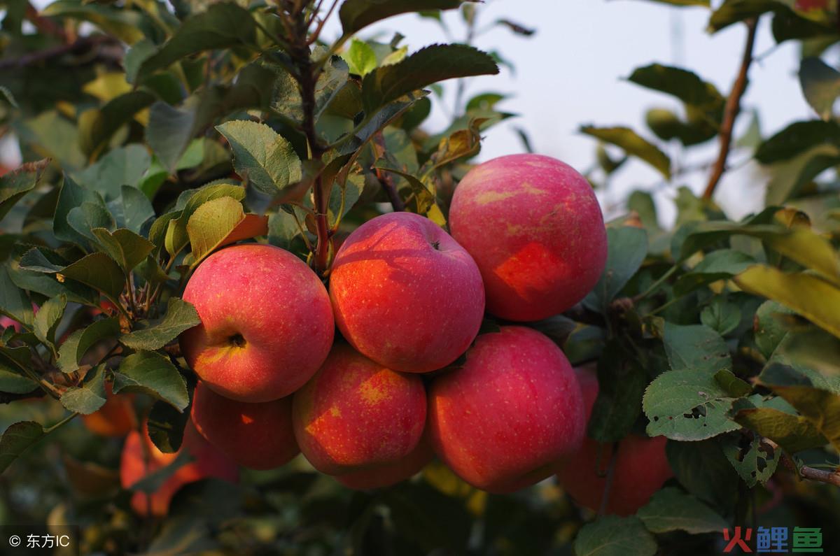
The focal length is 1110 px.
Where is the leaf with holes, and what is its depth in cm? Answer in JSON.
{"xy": [687, 405], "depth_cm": 56.5}
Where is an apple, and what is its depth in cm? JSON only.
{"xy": [530, 233], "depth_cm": 59.7}
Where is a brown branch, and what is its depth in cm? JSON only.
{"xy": [731, 108], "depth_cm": 85.2}
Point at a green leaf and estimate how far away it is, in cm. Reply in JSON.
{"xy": [424, 71], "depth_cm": 51.9}
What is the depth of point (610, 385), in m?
0.647
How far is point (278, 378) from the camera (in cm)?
55.2
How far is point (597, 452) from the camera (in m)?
0.668
